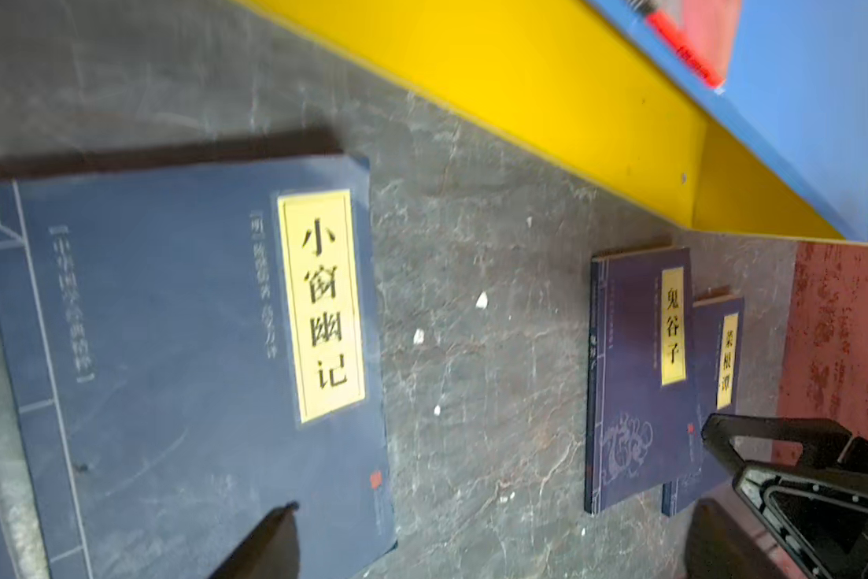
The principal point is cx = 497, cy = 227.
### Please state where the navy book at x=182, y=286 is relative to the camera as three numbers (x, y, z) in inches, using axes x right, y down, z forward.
(-4.5, 0.8, 7.7)

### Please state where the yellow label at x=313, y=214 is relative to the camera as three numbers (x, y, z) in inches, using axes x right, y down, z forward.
(-3.0, -0.2, 8.9)

